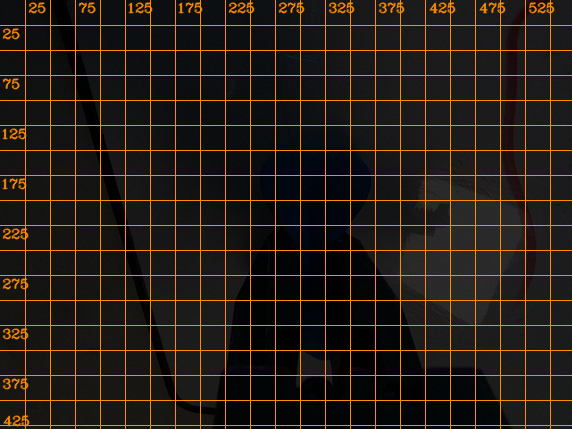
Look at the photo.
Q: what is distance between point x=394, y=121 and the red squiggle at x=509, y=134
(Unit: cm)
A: 4
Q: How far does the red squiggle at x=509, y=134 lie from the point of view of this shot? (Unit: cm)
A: 12
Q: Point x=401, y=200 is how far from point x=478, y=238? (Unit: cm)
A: 4
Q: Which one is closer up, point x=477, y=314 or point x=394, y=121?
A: point x=394, y=121
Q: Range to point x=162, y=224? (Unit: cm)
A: 15
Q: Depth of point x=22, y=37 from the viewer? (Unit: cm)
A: 12
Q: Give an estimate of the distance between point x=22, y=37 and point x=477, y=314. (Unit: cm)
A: 21
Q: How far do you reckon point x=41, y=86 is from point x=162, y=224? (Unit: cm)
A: 7
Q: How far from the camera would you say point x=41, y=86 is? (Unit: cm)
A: 13
